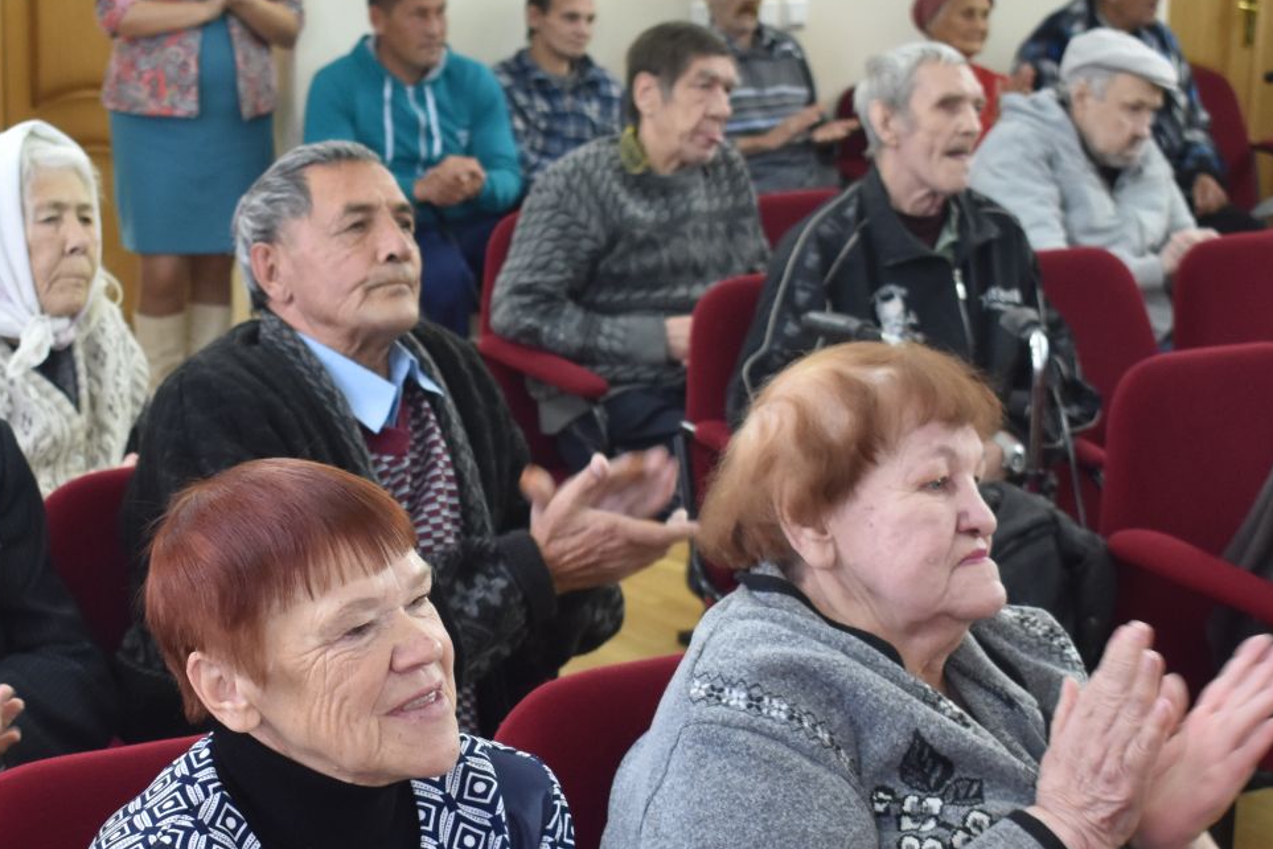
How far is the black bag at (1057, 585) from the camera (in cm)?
339.6
